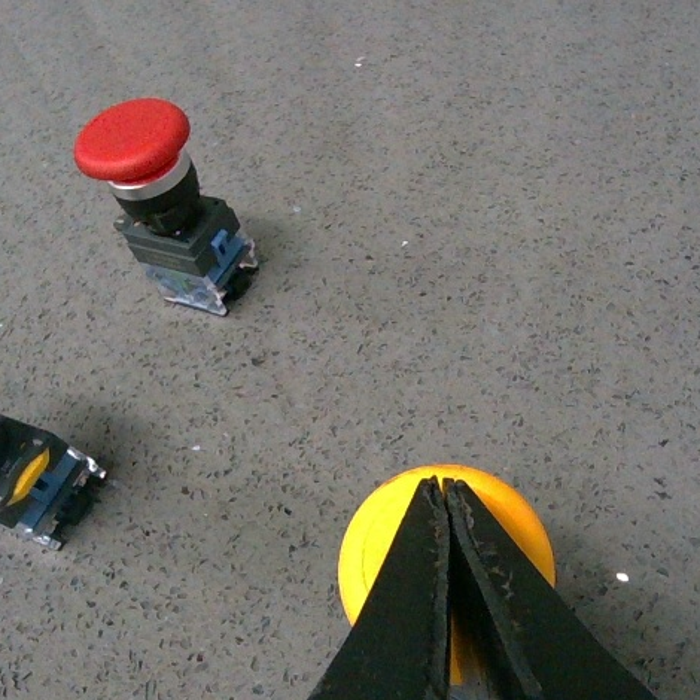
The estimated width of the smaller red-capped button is 1.3 inches.
